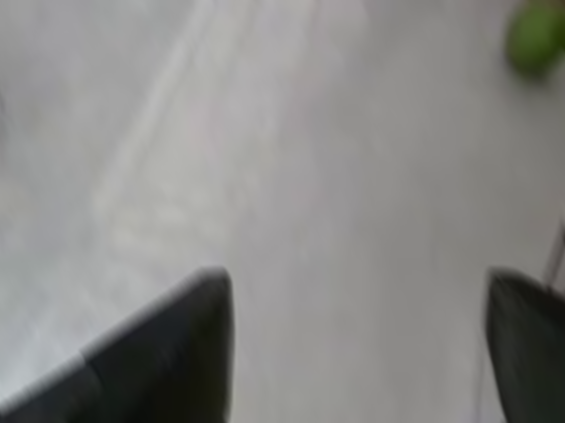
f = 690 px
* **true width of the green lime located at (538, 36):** 5 centimetres
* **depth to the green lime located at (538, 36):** 48 centimetres
